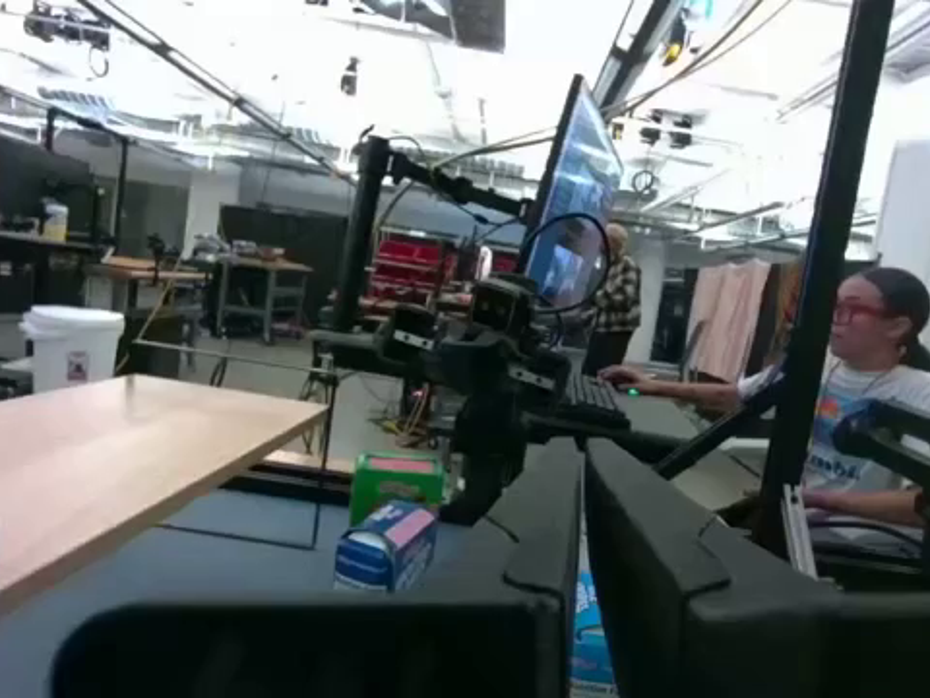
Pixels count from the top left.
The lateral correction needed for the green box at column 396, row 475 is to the left.
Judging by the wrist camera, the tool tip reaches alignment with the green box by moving down.
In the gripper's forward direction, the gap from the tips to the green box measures 366 millimetres.
